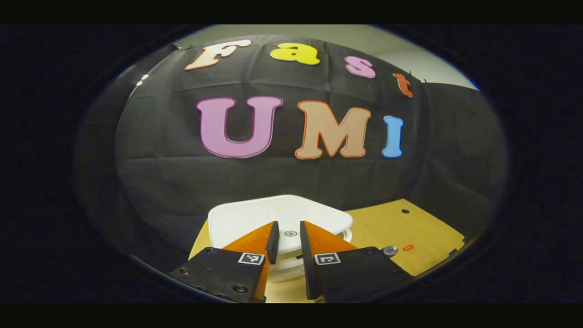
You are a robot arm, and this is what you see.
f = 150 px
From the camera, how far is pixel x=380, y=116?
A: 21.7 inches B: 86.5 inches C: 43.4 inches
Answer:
A
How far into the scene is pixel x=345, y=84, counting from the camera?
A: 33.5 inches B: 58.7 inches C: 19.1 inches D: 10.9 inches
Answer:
C
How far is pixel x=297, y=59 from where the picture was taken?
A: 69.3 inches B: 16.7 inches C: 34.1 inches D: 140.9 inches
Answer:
B
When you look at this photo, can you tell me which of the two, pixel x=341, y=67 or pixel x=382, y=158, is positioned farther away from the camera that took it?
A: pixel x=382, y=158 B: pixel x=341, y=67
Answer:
A
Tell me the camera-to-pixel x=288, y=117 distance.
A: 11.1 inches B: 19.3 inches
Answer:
B
